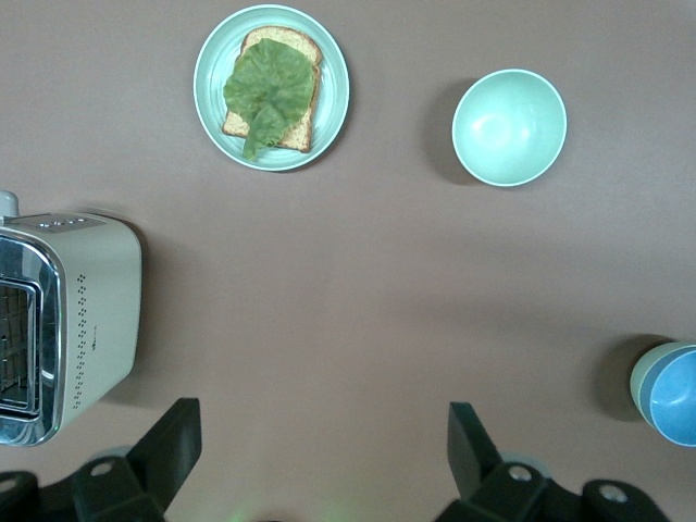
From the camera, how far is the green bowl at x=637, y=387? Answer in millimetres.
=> 563 mm
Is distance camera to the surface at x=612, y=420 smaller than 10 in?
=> No
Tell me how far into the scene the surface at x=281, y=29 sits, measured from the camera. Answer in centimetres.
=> 51.9 cm
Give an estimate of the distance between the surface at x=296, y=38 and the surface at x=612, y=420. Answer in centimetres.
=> 69.4 cm
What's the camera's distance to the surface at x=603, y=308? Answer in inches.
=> 23.2 in
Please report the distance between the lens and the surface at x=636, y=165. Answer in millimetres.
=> 551 mm
